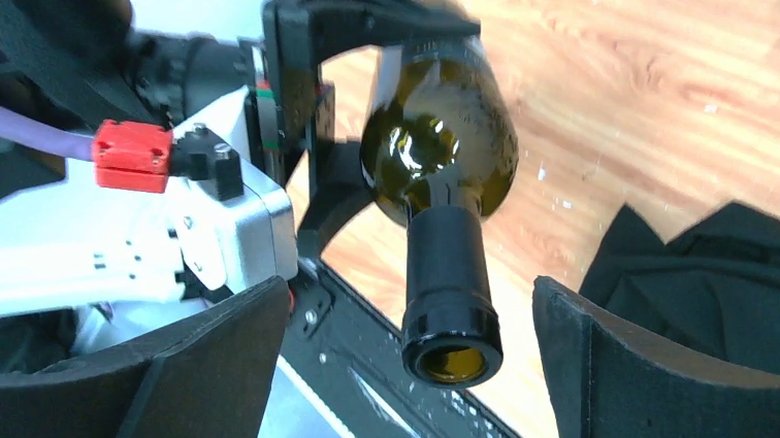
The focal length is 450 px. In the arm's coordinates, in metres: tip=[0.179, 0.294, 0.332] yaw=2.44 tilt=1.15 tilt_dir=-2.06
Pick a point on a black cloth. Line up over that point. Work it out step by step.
Black cloth: pixel (751, 289)
Spot straight below the gripper: (409, 288)
Gap right in the image ≈ 0.145 m
Gap up in the image ≈ 0.016 m
Image right, in the arm's axes = (cos(yaw), sin(yaw)) = (cos(2.44), sin(2.44)) = (-0.764, 0.645)
Image up, in the arm's axes = (-sin(yaw), cos(yaw)) = (-0.645, -0.764)
Move = gap right × image right + gap up × image up = 0.145 × (-0.764, 0.645) + 0.016 × (-0.645, -0.764) = (-0.121, 0.081) m
Goal = tip + move = (0.179, 0.294) + (-0.121, 0.081) = (0.058, 0.375) m
Distance to move = √((-0.121)² + 0.081²) = 0.146 m
Lined up to begin with (within 0.02 m)? 0.146 ≥ 0.02, so no
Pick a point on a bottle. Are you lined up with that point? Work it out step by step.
Bottle: pixel (439, 139)
Spot straight below the gripper: (409, 288)
Gap right in the image ≈ 0.001 m
Gap up in the image ≈ 0.064 m
Image right, in the arm's axes = (cos(yaw), sin(yaw)) = (cos(2.44), sin(2.44)) = (-0.764, 0.645)
Image up, in the arm's axes = (-sin(yaw), cos(yaw)) = (-0.645, -0.764)
Move = gap right × image right + gap up × image up = 0.001 × (-0.764, 0.645) + 0.064 × (-0.645, -0.764) = (-0.042, -0.048) m
Goal = tip + move = (0.179, 0.294) + (-0.042, -0.048) = (0.137, 0.246) m
Distance to move = √((-0.042)² + (-0.048)²) = 0.064 m
Lined up (within 0.02 m)? 0.064 ≥ 0.02, so no
